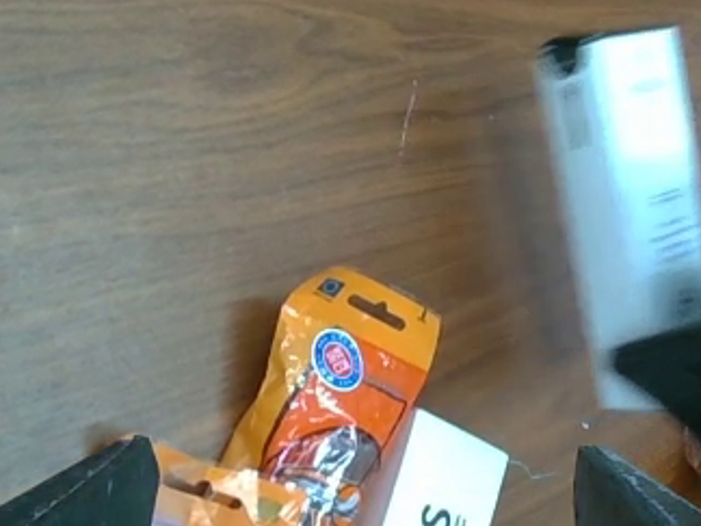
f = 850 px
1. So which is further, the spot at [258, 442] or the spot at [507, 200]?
spot at [507, 200]
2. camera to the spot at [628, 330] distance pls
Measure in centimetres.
37.2
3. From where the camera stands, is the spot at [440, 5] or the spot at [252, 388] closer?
spot at [252, 388]
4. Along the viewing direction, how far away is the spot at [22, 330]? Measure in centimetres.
28.8
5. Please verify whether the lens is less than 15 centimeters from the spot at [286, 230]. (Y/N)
N
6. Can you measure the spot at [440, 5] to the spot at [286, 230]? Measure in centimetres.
15.2
